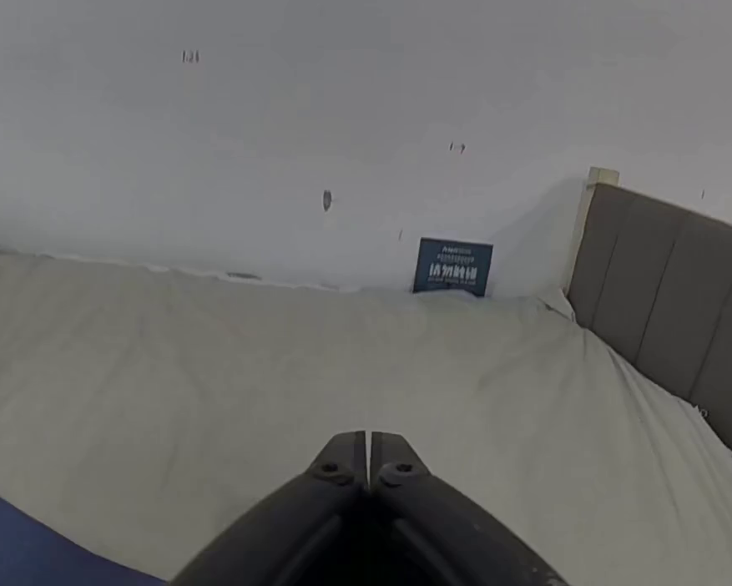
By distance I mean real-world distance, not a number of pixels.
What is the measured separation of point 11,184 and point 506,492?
1226 millimetres

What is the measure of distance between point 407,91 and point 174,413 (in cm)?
78.4

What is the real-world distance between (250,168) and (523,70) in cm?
65.3

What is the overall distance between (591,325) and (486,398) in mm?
387

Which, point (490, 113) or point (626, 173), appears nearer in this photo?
point (490, 113)

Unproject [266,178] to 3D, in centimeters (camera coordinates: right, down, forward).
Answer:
(-21.8, -24.7, 99.8)

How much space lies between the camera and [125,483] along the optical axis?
410 millimetres

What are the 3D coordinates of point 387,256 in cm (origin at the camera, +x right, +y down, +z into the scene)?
(5.0, -8.3, 108.3)

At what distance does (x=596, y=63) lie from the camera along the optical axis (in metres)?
0.949

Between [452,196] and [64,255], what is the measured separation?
0.944 m

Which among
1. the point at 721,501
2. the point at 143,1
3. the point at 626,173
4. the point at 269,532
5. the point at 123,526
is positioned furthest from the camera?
the point at 626,173

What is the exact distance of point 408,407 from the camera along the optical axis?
2.006ft

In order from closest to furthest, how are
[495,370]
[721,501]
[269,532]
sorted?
1. [269,532]
2. [721,501]
3. [495,370]

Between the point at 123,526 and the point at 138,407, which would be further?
the point at 138,407

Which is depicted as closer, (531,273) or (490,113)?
(490,113)

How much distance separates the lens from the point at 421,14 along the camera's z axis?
89.1cm

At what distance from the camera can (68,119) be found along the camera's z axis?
90.7 cm

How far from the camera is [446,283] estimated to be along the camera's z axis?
3.660 ft

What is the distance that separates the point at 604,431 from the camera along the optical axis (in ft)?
1.860

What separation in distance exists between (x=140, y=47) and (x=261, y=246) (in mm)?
530

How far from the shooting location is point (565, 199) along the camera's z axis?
1.066m

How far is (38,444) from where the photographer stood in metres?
0.418

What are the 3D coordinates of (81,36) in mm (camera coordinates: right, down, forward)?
(-655, -557, 839)
